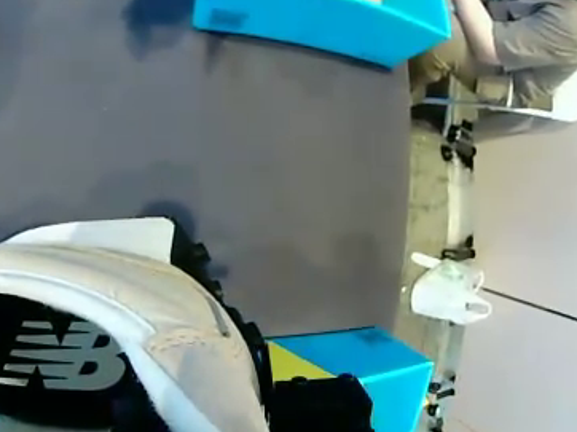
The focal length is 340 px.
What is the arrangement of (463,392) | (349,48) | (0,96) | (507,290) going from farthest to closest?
(463,392) > (507,290) > (349,48) > (0,96)

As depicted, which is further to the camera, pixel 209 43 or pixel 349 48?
pixel 349 48

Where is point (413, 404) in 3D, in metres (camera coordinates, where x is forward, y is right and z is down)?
(0.379, 0.176, 0.248)

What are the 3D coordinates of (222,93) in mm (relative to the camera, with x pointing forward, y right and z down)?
(395, -80, -154)

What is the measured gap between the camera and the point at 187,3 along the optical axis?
36.7cm

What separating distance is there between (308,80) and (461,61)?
2.137 ft

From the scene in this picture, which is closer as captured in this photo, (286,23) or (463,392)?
(286,23)

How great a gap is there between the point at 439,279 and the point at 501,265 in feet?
1.06

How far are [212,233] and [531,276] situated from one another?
1409mm

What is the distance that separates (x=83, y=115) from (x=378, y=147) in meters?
0.40

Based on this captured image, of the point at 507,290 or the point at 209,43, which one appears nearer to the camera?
the point at 209,43

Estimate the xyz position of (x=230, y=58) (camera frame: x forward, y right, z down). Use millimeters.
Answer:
(394, -70, -204)

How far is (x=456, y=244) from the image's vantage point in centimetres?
160.7

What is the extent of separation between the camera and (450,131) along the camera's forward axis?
1.50m

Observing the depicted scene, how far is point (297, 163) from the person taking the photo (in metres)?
0.44

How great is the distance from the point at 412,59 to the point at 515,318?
1.20m

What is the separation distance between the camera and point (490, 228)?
1.41m

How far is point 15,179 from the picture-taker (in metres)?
0.31

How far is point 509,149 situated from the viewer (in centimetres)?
125.6

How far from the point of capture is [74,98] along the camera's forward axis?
32.9 cm

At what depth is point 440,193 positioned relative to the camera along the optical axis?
1.55 meters

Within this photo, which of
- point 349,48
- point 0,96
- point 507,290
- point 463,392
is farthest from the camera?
point 463,392

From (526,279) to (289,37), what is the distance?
1.41m
